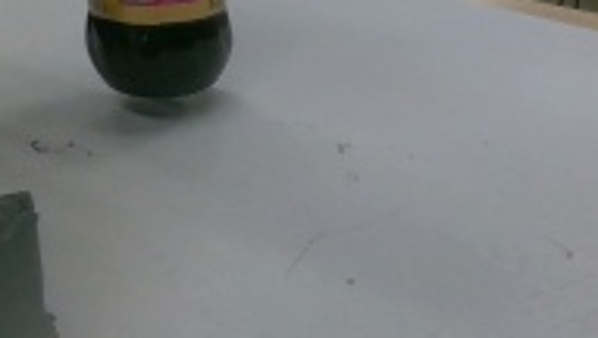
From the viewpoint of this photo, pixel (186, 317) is 20.6 centimetres away.
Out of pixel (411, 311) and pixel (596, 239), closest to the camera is pixel (411, 311).
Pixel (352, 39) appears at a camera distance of 40.9 centimetres.
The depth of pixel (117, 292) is 21.6 centimetres.
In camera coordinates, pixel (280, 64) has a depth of 37.3 centimetres.
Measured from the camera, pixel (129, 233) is 24.3 centimetres away.
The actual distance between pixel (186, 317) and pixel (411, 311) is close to 6.9 centimetres.
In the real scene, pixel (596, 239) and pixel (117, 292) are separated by 16.7 centimetres, point to point.
